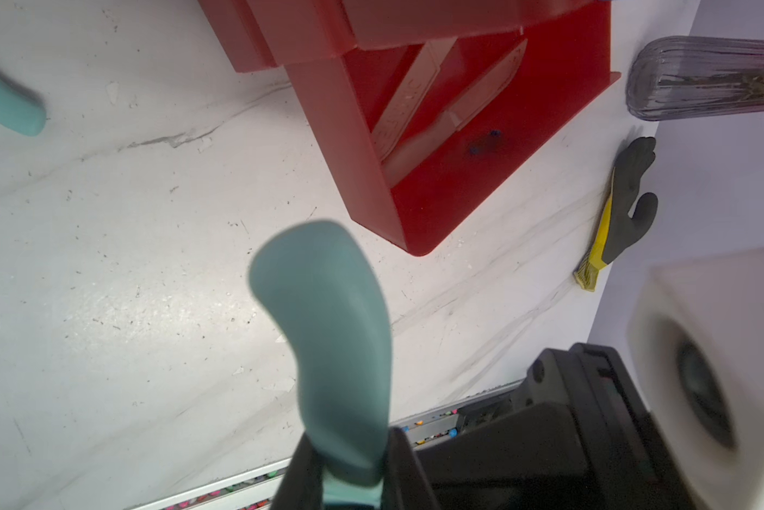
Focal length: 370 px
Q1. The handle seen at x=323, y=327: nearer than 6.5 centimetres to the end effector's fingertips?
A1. Yes

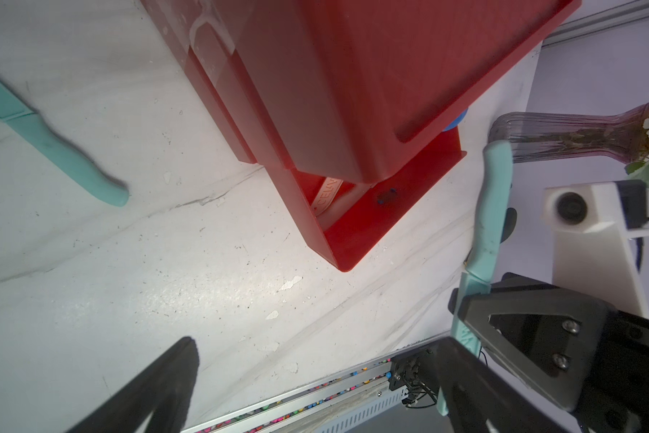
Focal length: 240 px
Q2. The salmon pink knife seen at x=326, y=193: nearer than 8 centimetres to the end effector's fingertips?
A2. No

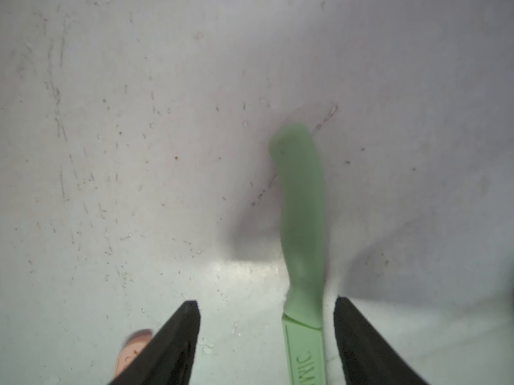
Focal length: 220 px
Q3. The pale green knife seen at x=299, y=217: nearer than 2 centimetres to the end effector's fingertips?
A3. No

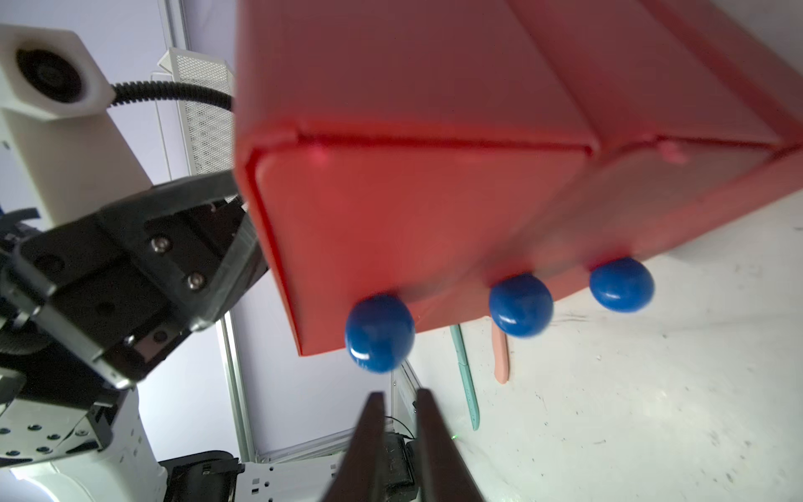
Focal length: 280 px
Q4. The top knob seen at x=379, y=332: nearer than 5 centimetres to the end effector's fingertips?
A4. Yes

